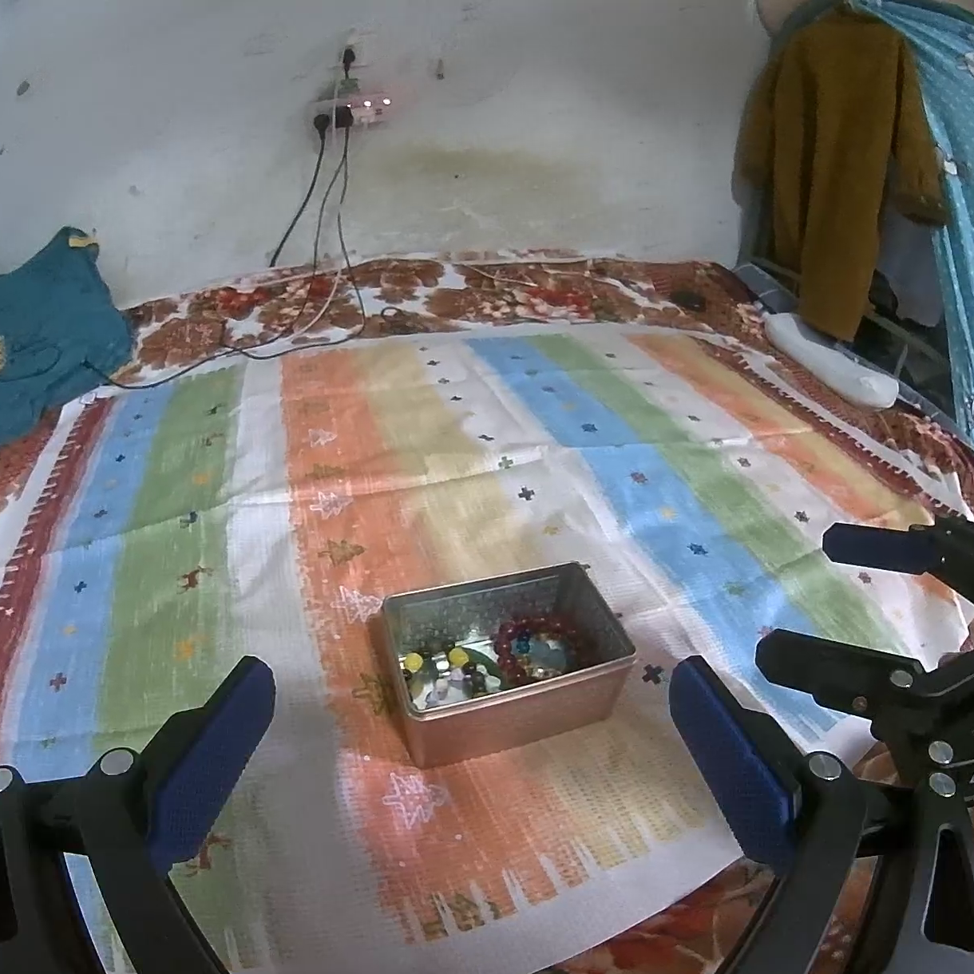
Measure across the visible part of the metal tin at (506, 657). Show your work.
Physical size ≈ 11.3 cm
Edges: (490, 577), (525, 744)
Apparent size = sqrt((525 - 490)^2 + (744 - 577)^2) = 171 px
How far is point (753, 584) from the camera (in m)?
0.416
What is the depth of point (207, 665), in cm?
31.7
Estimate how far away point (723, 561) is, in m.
0.441
